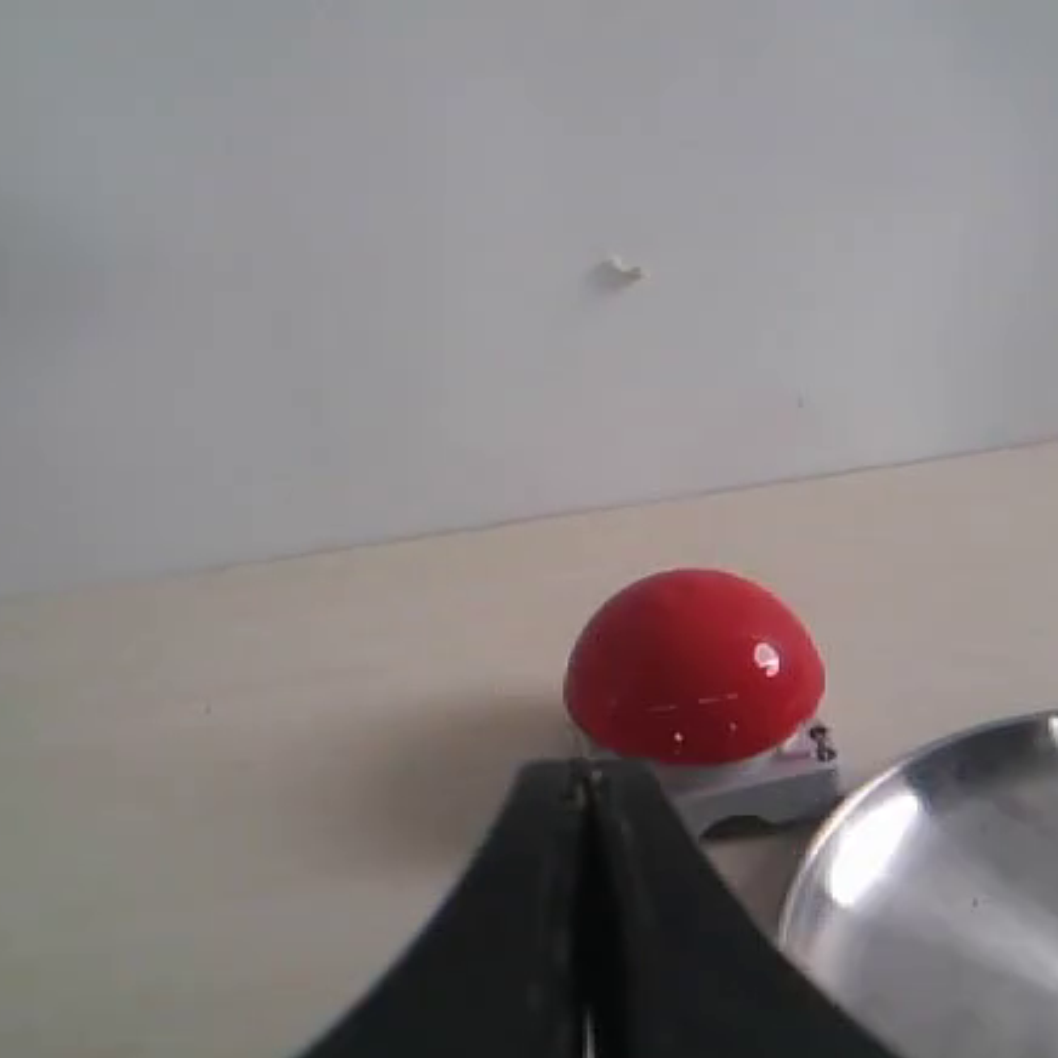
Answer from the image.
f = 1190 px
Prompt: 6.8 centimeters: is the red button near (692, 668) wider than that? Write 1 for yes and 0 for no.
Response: 1

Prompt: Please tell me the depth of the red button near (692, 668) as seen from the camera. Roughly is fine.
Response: 40 centimeters

